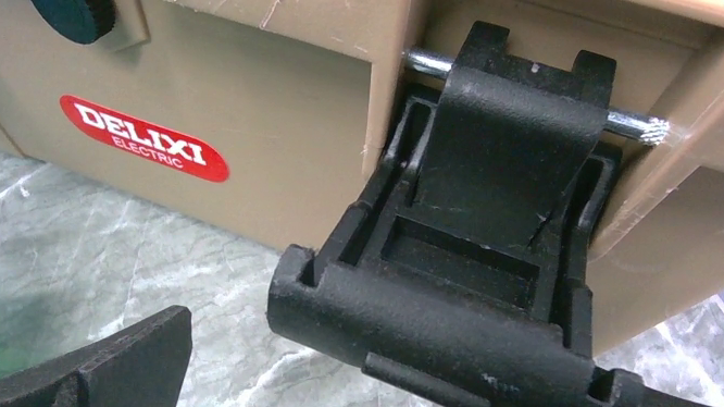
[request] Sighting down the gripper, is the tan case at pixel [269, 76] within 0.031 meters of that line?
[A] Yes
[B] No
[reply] B
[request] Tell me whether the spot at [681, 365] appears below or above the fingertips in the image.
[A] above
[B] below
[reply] B
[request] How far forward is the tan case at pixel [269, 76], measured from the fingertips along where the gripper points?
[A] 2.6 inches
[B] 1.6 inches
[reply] B
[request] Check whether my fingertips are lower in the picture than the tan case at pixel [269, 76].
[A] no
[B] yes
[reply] B
